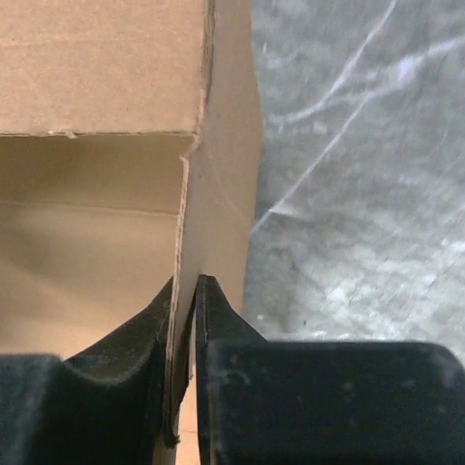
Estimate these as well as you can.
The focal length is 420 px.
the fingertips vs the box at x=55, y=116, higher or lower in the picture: lower
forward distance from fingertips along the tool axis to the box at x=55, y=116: 2.5 cm
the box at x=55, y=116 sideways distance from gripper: left: 4.1 cm
